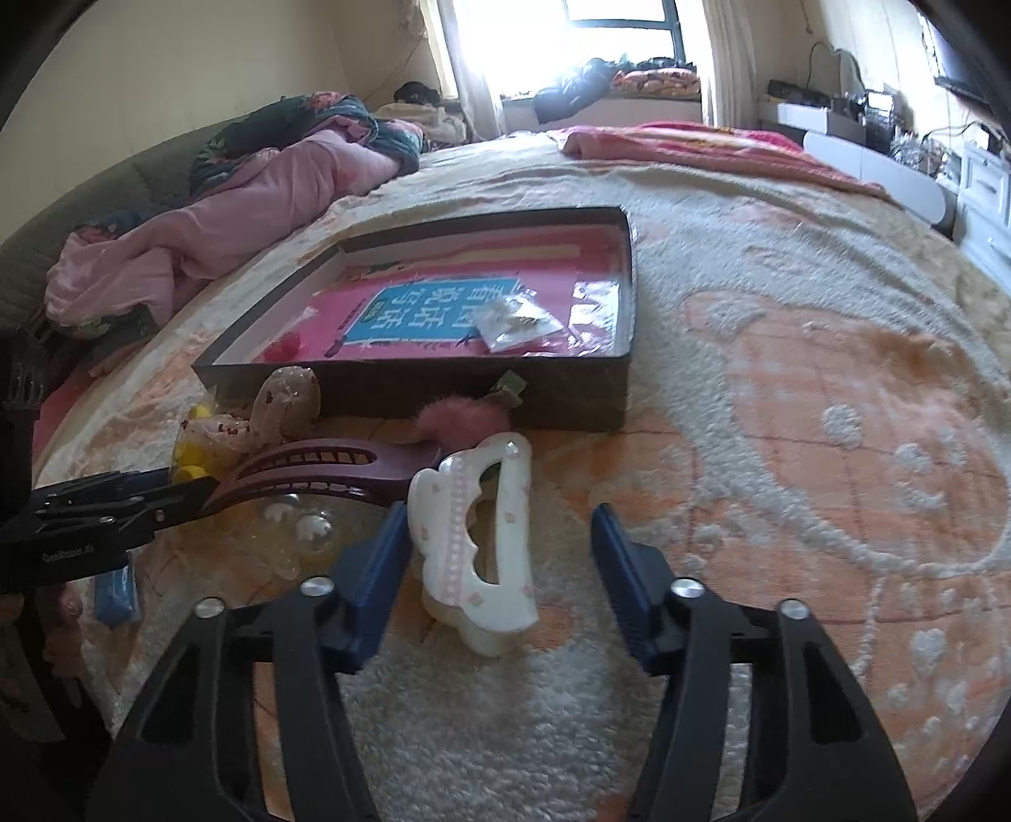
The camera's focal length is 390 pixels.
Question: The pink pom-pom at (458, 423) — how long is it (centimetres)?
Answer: 3.4 cm.

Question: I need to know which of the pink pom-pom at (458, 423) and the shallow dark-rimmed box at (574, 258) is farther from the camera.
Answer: The shallow dark-rimmed box.

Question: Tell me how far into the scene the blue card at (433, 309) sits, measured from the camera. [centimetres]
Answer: 26.7 cm.

